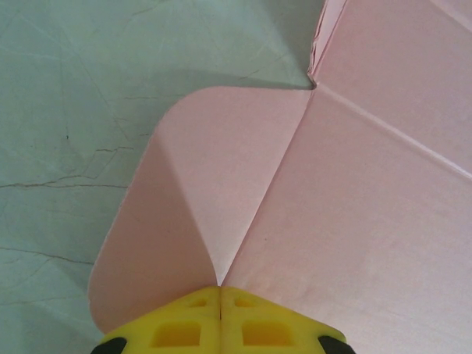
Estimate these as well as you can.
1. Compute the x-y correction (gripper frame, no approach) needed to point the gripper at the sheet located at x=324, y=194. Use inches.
right: 1.3 inches, up: 1.1 inches
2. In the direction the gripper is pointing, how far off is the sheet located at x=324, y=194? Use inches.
about 0.7 inches
